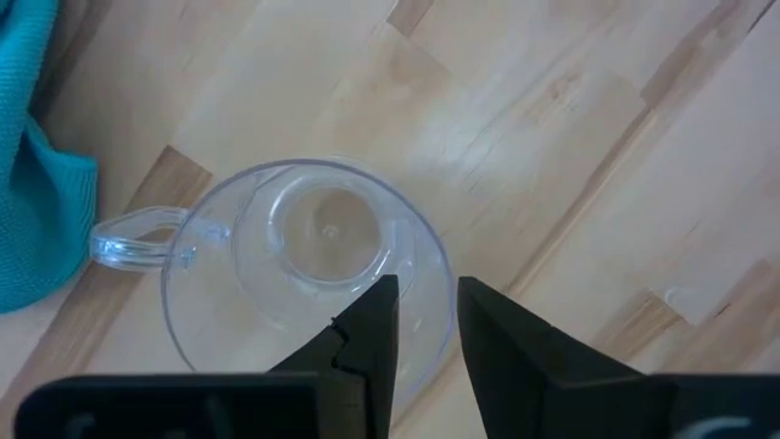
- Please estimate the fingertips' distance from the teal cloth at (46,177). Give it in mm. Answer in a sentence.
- Measured from the fingertips, the teal cloth is 153 millimeters away.
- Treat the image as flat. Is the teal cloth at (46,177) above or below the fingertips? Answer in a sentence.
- The teal cloth at (46,177) appears above the fingertips in the image.
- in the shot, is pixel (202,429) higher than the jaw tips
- No.
